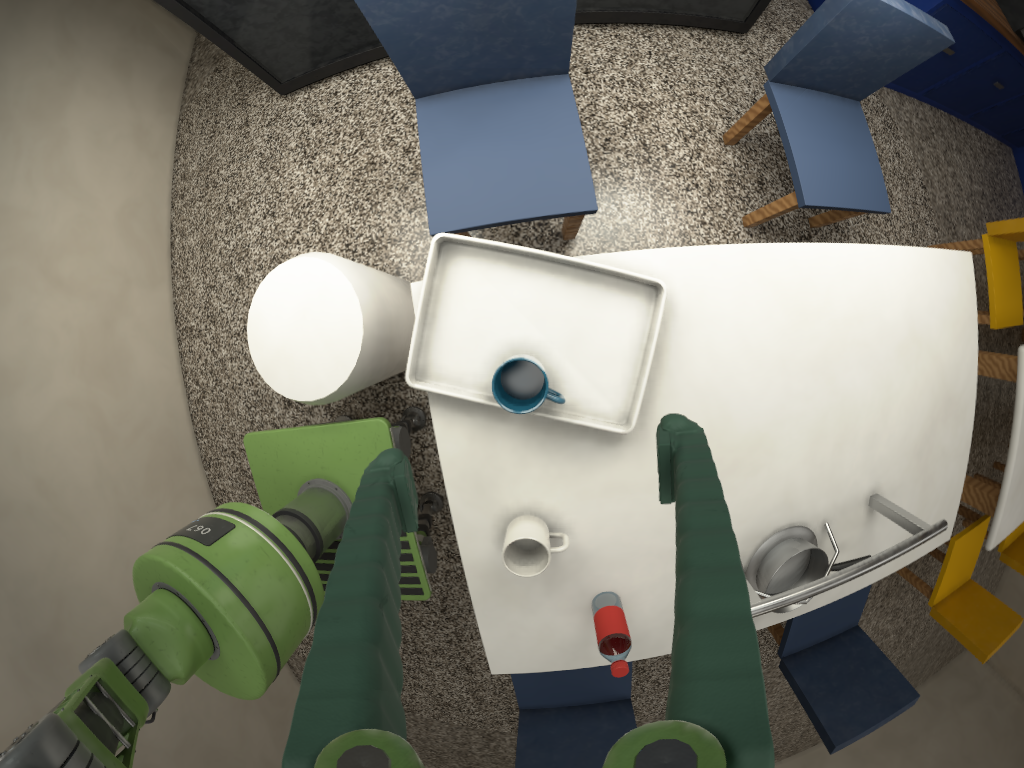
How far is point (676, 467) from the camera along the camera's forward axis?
0.548ft

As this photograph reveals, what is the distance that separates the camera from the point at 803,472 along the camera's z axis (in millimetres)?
723

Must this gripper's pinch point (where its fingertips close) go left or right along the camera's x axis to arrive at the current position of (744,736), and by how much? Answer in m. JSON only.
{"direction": "right", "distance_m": 0.023}

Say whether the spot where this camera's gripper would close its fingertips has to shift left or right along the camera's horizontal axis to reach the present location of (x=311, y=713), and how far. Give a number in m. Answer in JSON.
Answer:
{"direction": "left", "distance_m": 0.051}

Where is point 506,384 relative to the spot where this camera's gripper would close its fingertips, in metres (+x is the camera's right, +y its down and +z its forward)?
(-0.023, -0.046, 0.496)

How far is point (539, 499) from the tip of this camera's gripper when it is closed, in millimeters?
569

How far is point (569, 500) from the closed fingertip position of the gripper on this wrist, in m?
0.573

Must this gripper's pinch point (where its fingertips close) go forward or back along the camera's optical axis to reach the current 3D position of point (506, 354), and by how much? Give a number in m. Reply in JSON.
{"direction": "forward", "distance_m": 0.494}

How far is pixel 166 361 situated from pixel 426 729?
8.578 ft

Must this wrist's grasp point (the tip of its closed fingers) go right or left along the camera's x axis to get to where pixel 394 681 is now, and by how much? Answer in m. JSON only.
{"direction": "left", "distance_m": 0.043}

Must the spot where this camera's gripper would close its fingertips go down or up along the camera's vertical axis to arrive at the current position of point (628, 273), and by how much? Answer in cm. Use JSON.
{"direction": "up", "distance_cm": 23.5}

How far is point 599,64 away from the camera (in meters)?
1.262

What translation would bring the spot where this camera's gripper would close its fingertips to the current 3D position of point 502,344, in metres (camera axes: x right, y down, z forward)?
(-0.030, -0.118, 0.491)

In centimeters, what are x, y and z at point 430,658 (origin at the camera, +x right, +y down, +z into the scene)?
(-42.4, 142.9, 173.2)

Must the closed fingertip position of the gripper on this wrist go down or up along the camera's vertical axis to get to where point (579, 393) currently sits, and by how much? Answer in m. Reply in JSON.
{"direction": "up", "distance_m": 0.030}

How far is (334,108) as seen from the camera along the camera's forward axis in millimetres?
1353

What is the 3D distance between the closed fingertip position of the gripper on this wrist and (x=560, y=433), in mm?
523

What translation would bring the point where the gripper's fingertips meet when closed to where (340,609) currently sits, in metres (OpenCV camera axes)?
(-0.058, 0.012, -0.140)

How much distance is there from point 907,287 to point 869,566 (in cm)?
67.2

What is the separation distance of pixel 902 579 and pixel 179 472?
4281mm
